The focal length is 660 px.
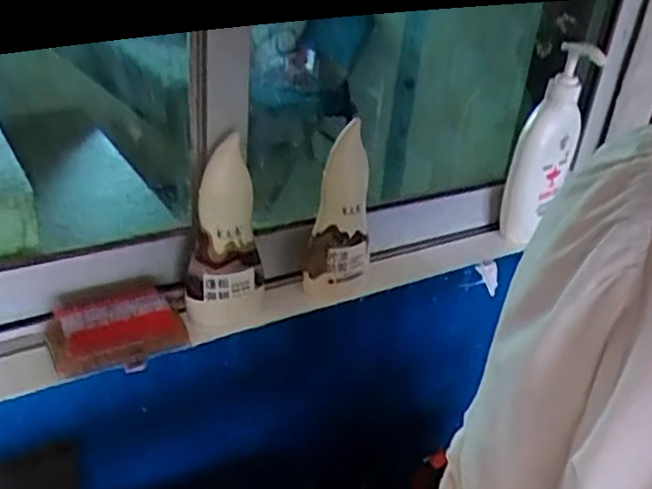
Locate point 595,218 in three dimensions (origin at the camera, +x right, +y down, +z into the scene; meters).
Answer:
(0.091, -0.009, 0.225)

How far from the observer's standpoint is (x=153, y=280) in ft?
2.159

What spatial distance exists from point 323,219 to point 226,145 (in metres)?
0.132

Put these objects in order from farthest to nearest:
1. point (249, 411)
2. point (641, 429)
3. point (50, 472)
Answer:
point (249, 411) > point (50, 472) > point (641, 429)

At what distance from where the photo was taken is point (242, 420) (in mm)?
702

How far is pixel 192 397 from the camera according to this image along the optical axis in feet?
2.120

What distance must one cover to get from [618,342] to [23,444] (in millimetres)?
519

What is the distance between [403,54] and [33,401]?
2.179 m

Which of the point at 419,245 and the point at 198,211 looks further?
the point at 419,245

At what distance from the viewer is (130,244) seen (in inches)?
25.14

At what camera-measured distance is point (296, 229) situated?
685mm

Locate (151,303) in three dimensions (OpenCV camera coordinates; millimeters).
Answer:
(-158, 53, 604)

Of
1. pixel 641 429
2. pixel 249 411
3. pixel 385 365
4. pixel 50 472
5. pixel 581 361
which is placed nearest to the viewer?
pixel 641 429

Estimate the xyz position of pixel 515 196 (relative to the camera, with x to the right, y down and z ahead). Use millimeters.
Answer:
(228, -58, 798)

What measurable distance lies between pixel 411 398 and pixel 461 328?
0.109 metres

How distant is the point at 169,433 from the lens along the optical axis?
658mm

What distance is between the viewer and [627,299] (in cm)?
21.2

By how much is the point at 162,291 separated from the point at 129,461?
17.0 cm

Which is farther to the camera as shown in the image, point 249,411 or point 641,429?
point 249,411

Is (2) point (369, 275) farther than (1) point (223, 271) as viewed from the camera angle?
Yes

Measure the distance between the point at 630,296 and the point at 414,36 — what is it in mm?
2387

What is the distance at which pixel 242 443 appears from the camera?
2.371 feet

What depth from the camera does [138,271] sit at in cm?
68.5
